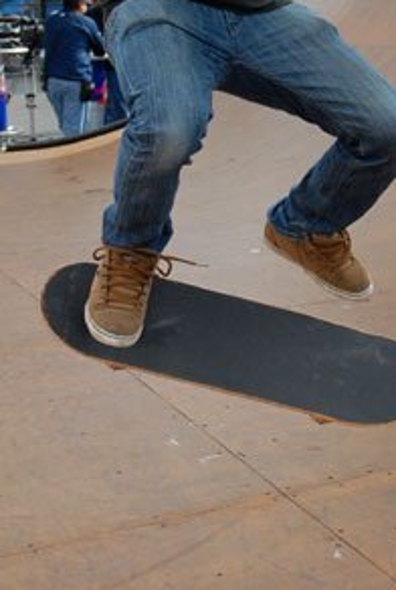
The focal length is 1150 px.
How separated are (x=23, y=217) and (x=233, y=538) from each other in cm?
418

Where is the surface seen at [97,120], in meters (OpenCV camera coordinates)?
(-1.12, -1.95, 12.80)

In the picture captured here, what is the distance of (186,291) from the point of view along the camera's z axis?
3.22 m

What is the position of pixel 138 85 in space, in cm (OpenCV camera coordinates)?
(-14, -49, 268)

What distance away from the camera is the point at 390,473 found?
3.36m

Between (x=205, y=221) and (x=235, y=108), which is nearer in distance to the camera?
(x=205, y=221)

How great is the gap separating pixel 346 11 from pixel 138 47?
6.48m

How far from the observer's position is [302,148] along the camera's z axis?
7305 millimetres

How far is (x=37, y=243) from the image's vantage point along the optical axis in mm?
6154

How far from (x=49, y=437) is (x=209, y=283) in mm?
1818

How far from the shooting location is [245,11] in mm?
2833

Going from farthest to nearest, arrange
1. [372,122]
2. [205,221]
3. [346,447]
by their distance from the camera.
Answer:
[205,221]
[346,447]
[372,122]

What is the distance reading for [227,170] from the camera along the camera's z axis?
294 inches

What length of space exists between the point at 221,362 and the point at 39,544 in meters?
0.64

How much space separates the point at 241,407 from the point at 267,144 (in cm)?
403

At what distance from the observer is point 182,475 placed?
3.32m

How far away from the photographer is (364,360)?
310 cm

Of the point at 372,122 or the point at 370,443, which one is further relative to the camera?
the point at 370,443

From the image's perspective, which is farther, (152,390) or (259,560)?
(152,390)

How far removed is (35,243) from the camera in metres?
6.15

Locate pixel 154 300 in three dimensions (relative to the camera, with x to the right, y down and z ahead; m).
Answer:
(-0.12, 0.01, 3.13)

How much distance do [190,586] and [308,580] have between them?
28 centimetres

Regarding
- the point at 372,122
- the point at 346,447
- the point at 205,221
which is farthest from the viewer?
the point at 205,221
